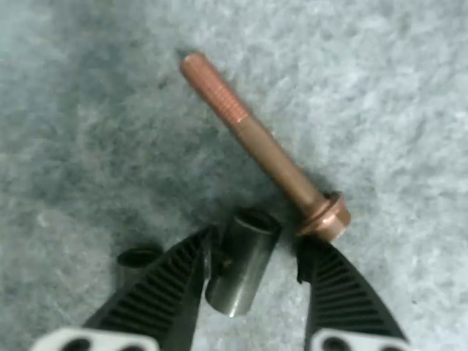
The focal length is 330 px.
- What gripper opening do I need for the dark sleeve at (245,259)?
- 1.7 centimeters
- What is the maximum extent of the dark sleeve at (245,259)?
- 3.9 centimeters
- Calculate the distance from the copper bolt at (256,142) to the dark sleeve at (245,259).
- 4.2 centimeters
